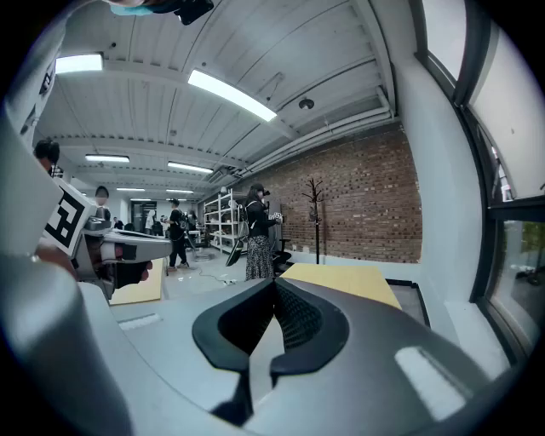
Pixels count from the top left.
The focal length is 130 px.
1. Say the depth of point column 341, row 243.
Roughly 2061 mm.
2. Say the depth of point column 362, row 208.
Roughly 1827 mm.
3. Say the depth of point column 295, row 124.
Roughly 2189 mm.
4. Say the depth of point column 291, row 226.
Roughly 2828 mm.
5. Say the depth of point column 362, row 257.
Roughly 1803 mm.
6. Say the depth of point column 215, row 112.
Roughly 1703 mm.
